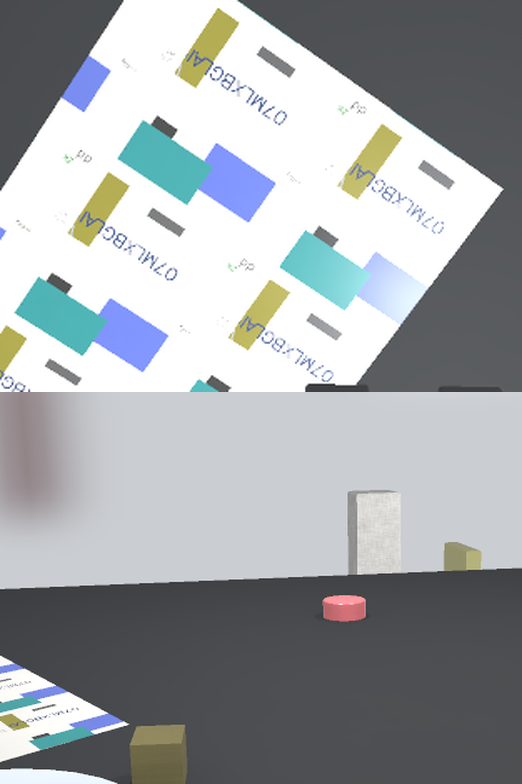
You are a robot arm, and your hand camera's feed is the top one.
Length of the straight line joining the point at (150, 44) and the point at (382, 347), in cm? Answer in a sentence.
The actual distance between the point at (150, 44) and the point at (382, 347) is close to 19.8 cm.
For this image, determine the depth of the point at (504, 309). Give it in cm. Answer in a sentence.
Seen from the camera, the point at (504, 309) lies at a depth of 36.8 cm.
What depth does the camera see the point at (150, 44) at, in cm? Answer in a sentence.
The estimated depth of the point at (150, 44) from the camera is 34.9 cm.
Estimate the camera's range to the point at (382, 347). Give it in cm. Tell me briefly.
The point at (382, 347) is at a depth of 37.5 cm.
